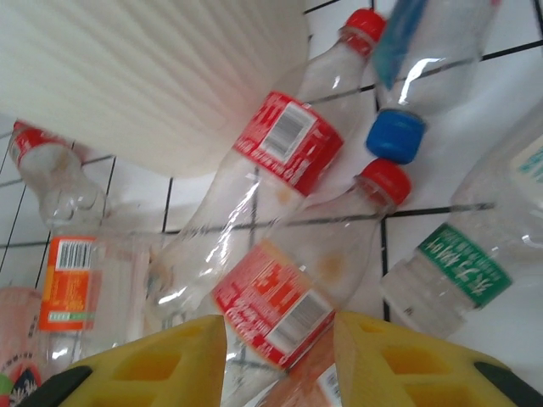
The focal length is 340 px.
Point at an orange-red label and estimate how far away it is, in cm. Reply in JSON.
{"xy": [63, 313], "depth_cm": 26.4}
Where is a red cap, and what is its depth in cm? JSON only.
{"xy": [385, 173], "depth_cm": 19.3}
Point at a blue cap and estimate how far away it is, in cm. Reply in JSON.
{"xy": [394, 137], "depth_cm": 18.9}
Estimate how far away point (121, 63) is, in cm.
17.8
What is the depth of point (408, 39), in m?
0.21
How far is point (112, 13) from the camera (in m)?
0.16
